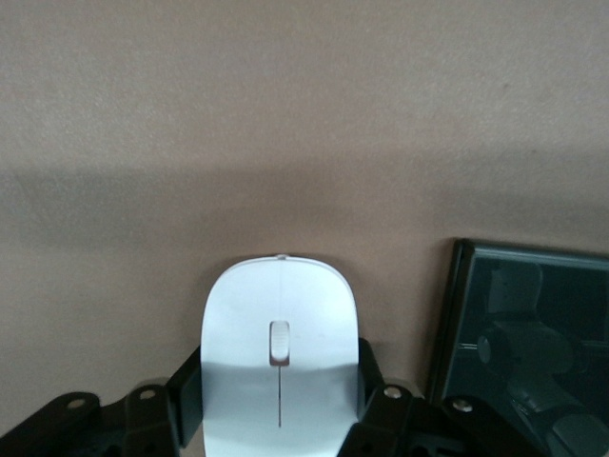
- pixel (x=110, y=148) range from camera: 132 mm
- camera depth of the white mouse near (x=278, y=357): 125 mm
- measured depth of pixel (x=112, y=231): 139 mm
